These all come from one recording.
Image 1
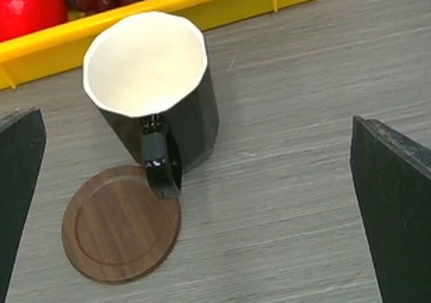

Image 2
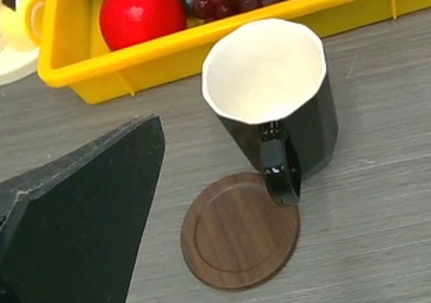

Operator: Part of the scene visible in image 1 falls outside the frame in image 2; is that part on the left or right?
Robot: right
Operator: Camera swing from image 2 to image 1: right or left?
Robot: right
